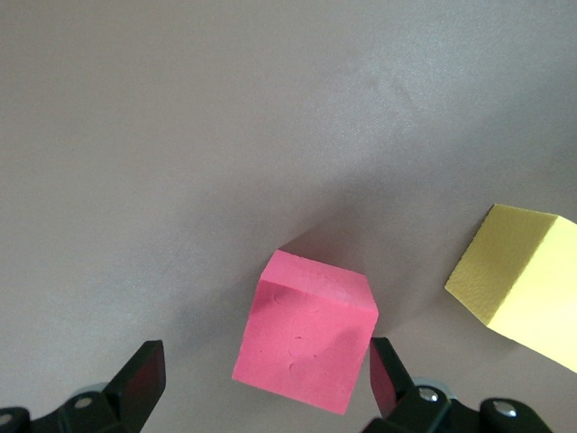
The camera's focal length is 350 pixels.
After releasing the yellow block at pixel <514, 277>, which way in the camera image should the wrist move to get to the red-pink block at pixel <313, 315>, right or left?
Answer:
left
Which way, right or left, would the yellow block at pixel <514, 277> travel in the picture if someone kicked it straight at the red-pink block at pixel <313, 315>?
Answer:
left
